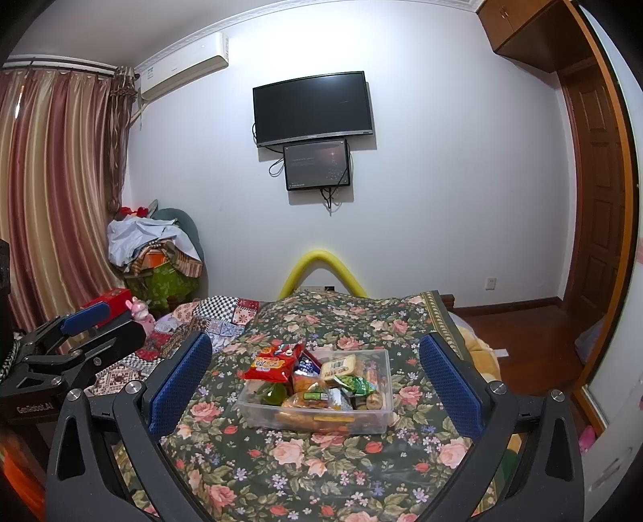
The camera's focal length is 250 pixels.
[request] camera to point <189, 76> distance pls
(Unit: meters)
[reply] About 1.33 m
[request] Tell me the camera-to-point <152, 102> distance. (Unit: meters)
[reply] About 1.47 m
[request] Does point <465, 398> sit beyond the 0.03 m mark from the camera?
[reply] Yes
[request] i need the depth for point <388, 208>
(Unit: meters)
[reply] About 1.47 m
